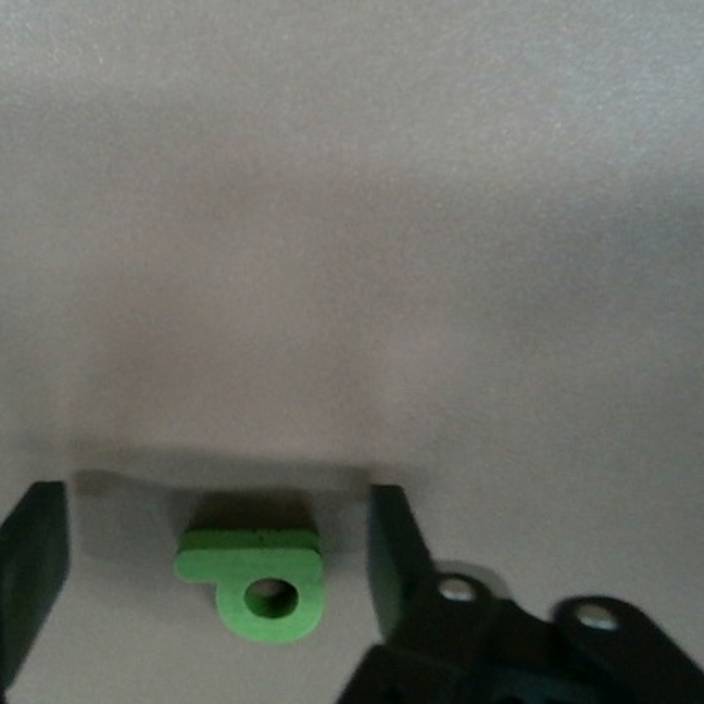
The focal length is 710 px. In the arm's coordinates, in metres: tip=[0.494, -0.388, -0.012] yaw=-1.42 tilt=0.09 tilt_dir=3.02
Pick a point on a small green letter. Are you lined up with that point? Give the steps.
Small green letter: at (253, 578)
Spot straight below the gripper: (216, 540)
Offset right in the picture: about 0.010 m
Offset up in the picture: about -0.002 m
Picture right, in the arm's axes = (cos(yaw), sin(yaw)) = (cos(-1.42), sin(-1.42)) = (0.150, -0.989)
Picture up, in the arm's axes = (-sin(yaw), cos(yaw)) = (0.989, 0.150)
Move = offset right * picture right + offset up * picture up = 0.010 * (0.150, -0.989) + (-0.002) * (0.989, 0.150) = (0.000, -0.010) m
Goal = tip + move = (0.494, -0.388) + (0.000, -0.010) = (0.494, -0.398) m
Distance to move = sqrt(0.000^2 + (-0.010)^2) = 0.010 m
Lined up (within 0.02 m)? 0.010 < 0.02, so yes
